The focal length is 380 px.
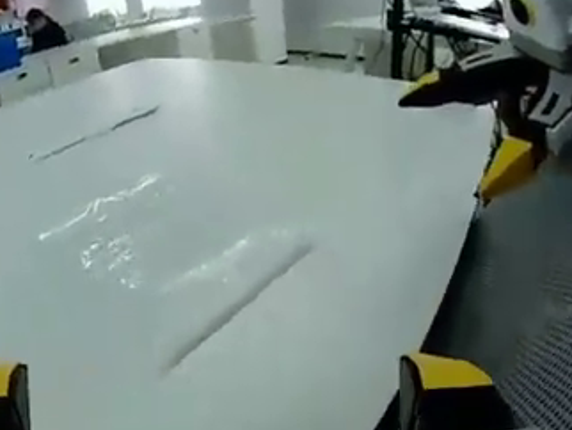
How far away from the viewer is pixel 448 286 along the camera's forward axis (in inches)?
11.67

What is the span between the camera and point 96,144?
1.832 ft

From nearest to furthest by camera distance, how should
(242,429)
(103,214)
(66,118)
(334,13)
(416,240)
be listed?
(242,429) < (416,240) < (103,214) < (66,118) < (334,13)

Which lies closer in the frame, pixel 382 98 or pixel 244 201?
pixel 244 201

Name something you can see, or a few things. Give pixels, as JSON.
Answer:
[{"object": "clear zip bag", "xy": [166, 262]}]

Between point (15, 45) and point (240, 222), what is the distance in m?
2.577

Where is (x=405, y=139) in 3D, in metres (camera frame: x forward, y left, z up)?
(0.545, -0.185, 0.110)

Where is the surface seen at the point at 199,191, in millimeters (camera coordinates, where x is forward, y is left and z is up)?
(420, 98, 27)

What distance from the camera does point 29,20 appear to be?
2.893 meters

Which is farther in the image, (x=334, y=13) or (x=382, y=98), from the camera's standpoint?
(x=334, y=13)

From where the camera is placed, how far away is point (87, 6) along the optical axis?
4967mm

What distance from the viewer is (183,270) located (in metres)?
0.305

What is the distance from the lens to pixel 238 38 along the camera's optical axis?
3.786 m

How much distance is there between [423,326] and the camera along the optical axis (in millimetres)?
255

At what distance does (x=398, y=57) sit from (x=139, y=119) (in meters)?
0.787

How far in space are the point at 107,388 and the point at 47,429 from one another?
0.165 ft

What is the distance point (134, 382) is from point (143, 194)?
0.255 meters

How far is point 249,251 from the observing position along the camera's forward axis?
12.98 inches
